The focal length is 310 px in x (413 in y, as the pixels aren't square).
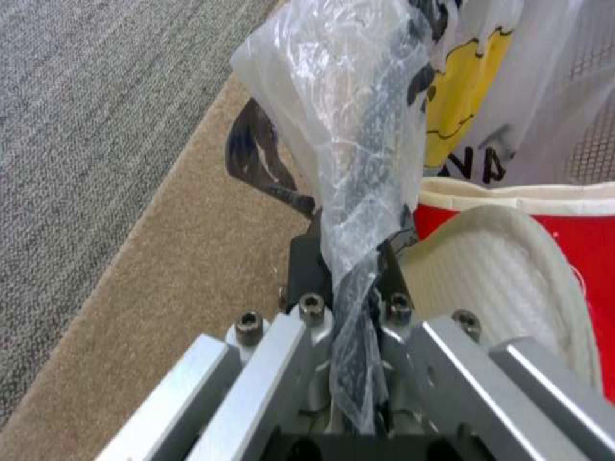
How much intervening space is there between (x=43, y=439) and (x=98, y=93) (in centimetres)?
30.0

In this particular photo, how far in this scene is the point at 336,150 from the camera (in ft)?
0.367

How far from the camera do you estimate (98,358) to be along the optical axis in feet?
0.913

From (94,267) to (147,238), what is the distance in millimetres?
54

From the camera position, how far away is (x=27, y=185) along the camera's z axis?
33.3cm

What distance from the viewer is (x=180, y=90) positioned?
0.416 m

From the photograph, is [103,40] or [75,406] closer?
[75,406]

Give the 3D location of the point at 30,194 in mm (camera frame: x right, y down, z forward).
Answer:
(-296, -30, 330)

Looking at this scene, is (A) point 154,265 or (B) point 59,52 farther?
(B) point 59,52

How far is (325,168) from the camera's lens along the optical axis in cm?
11.4

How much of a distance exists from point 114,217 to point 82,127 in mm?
108

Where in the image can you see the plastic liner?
(359, 193)

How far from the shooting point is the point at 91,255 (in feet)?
1.041

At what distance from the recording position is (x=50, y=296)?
297mm

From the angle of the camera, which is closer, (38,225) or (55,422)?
(55,422)

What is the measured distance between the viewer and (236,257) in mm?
338

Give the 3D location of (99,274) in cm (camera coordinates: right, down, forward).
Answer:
(-20.9, 3.2, 31.2)

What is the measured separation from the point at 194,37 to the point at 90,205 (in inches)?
9.43
